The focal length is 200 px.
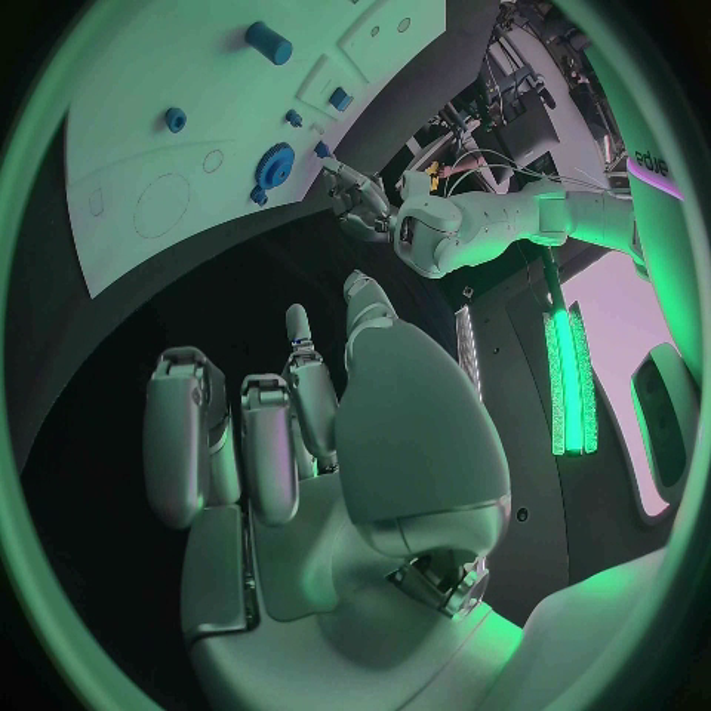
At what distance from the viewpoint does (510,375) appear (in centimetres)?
146.9

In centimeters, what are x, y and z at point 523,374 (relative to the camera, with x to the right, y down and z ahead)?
(153.7, 13.3, 137.0)

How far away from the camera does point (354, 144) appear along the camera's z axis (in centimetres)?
34.8

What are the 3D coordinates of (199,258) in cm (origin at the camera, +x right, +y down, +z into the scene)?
(-24.1, -12.4, 25.0)

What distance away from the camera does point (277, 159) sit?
0.668ft

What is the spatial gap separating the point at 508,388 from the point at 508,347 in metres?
0.42

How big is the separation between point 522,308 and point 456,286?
88.8 centimetres

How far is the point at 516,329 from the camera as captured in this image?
1652mm

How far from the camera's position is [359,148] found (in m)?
0.38

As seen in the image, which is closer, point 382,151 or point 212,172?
point 212,172

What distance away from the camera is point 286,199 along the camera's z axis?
1.092ft

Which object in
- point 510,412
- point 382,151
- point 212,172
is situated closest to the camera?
point 212,172

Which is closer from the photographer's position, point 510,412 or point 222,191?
point 222,191

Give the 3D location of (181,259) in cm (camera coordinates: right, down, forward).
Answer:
(-24.4, -11.0, 21.4)

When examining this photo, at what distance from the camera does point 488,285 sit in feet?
7.32

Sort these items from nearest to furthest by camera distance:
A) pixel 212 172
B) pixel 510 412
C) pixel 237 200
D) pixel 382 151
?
pixel 212 172 < pixel 237 200 < pixel 382 151 < pixel 510 412

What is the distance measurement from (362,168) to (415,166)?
1.19 metres

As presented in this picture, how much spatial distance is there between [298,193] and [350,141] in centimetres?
14.3

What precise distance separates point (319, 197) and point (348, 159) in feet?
0.42

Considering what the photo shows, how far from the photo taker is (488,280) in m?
2.22

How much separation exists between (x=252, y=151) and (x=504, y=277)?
299.2cm

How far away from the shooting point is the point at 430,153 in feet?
3.83
